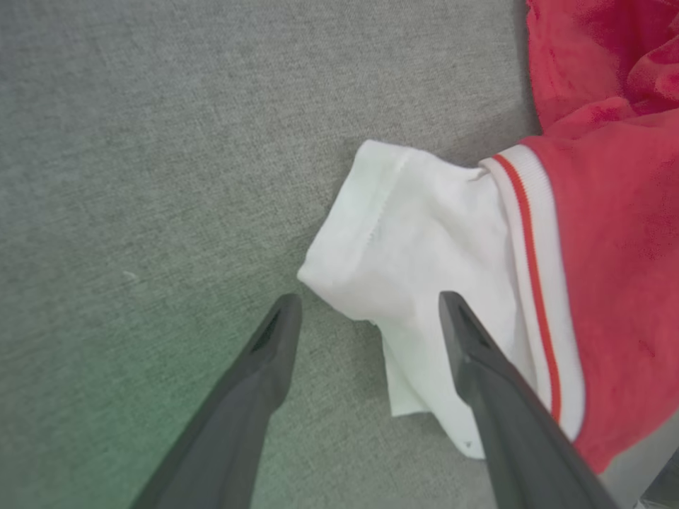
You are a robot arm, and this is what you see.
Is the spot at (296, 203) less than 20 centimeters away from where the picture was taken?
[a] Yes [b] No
a
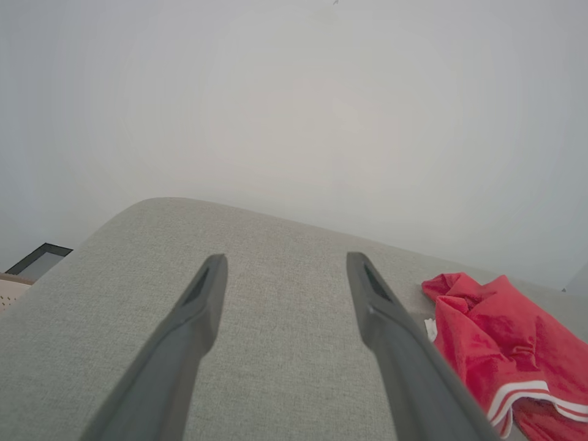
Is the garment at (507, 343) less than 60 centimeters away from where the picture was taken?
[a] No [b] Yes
b
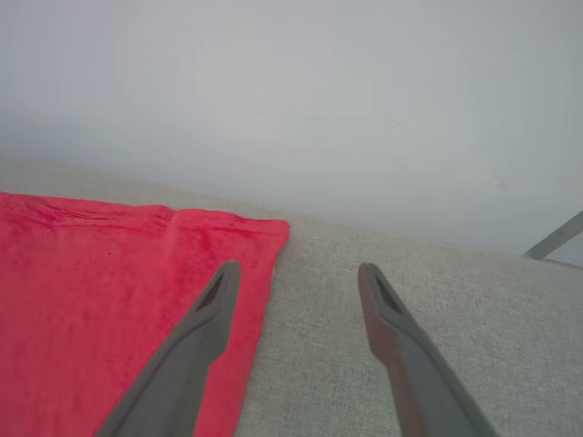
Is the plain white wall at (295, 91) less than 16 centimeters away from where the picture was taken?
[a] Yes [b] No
b
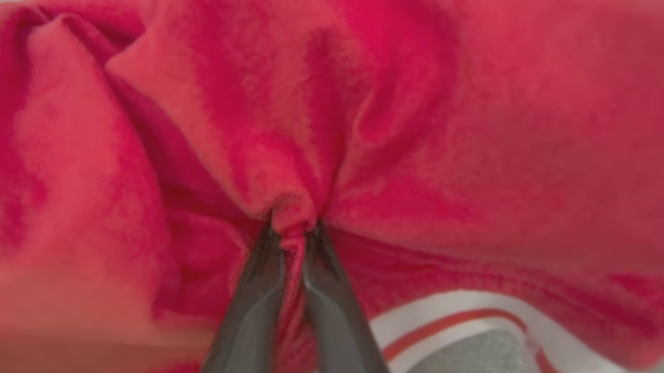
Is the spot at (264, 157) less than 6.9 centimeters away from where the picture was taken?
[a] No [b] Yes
a
